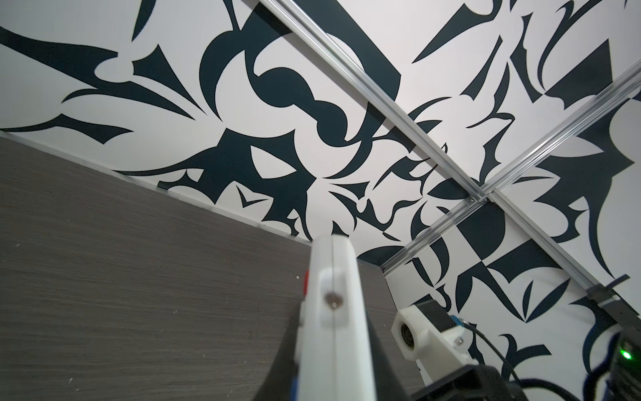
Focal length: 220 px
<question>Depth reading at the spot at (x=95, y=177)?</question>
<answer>Roughly 400 millimetres</answer>
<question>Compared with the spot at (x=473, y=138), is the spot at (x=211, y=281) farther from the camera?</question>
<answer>Nope</answer>
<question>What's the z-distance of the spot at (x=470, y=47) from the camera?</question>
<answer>Roughly 447 millimetres</answer>
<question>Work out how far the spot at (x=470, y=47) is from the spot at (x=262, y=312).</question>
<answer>Roughly 640 millimetres</answer>
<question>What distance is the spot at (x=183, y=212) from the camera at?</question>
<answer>Roughly 467 millimetres</answer>
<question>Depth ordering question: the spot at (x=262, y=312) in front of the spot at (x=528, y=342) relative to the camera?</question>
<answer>Yep</answer>
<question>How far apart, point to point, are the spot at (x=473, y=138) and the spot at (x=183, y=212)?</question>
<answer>Roughly 717 millimetres</answer>
